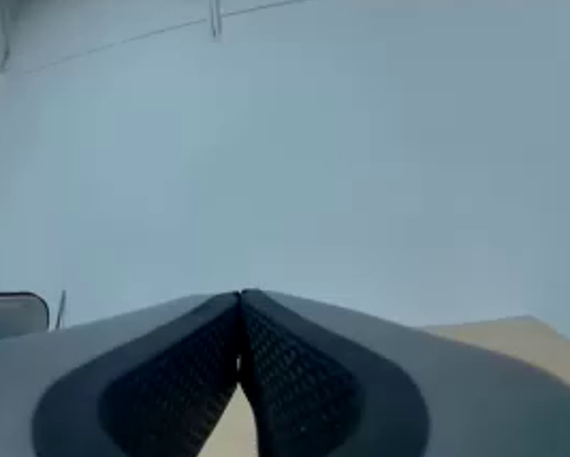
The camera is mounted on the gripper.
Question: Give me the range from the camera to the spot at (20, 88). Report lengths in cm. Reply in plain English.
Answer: In this image, the depth of the spot at (20, 88) is roughly 156.1 centimetres.

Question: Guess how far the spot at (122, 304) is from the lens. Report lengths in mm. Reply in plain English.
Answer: The distance between the lens and the spot at (122, 304) is 1411 millimetres.

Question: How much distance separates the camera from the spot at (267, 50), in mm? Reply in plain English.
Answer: From where the picture was taken, the spot at (267, 50) is about 1211 millimetres away.

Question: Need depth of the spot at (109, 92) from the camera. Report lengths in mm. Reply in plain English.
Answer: The camera is separated from the spot at (109, 92) by 1392 millimetres.

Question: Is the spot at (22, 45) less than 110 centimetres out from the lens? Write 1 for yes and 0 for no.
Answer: 0

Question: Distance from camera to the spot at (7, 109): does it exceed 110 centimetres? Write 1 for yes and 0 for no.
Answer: 1

